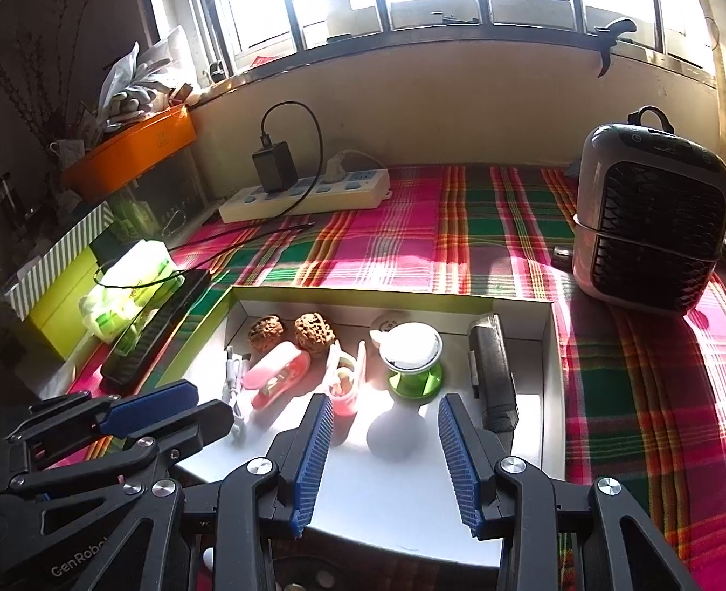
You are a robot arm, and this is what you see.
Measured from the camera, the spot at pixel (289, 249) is 14.1 inches away.
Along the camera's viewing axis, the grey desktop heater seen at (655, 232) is 5.7 inches out.
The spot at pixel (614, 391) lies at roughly 6.0 inches from the camera.
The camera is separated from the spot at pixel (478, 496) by 2.6 inches.
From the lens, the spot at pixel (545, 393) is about 6.4 inches away.
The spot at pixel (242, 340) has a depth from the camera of 10.1 inches.
